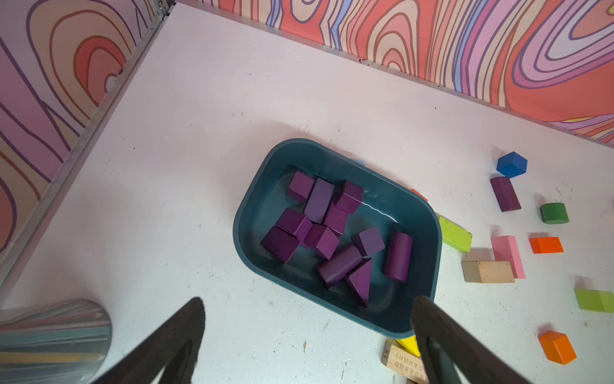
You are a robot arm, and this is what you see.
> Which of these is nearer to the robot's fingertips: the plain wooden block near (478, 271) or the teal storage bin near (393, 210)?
the teal storage bin
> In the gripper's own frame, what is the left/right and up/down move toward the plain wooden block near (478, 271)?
right 0.248 m; down 0.154 m
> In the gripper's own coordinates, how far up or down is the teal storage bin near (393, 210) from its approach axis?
down 0.086 m
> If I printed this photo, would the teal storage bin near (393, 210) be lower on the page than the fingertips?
no
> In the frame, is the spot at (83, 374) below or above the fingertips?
below
